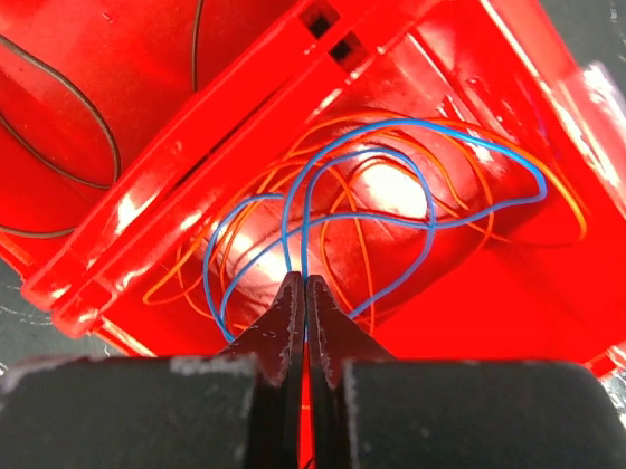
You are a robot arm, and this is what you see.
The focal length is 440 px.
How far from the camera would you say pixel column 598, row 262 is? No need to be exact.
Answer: About 0.14m.
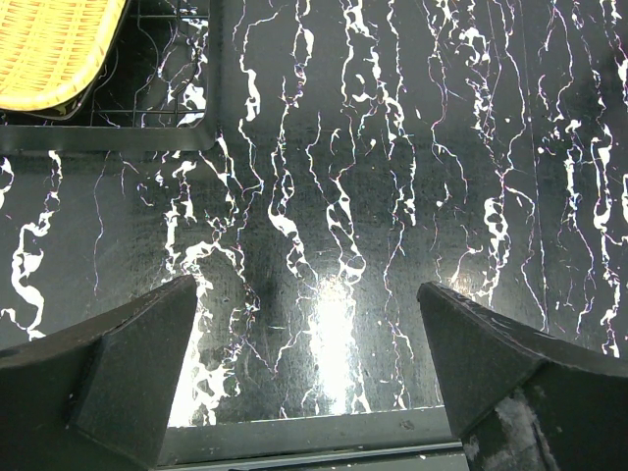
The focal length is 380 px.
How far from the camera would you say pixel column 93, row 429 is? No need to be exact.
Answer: About 0.08m.
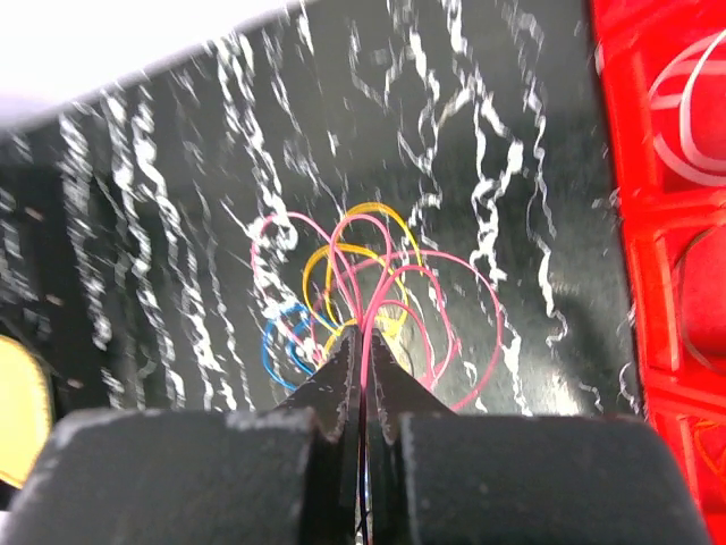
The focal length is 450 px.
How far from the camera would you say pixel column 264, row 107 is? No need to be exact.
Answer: About 0.42m.
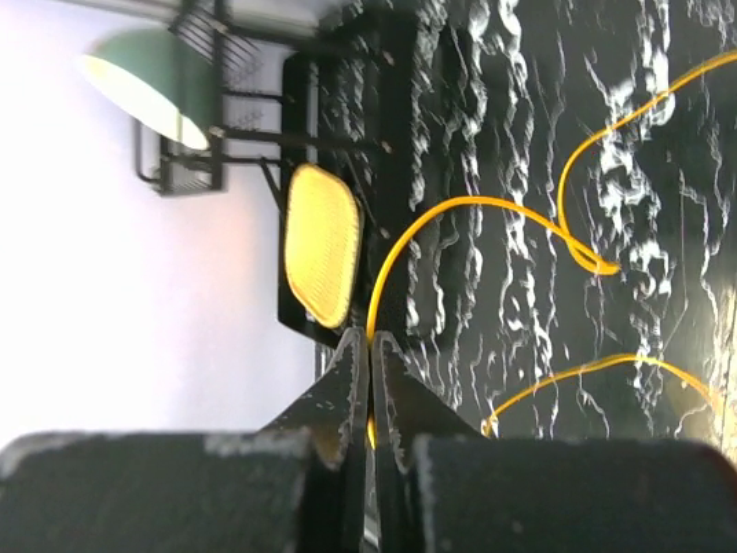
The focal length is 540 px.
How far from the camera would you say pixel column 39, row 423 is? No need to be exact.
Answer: About 0.72m.
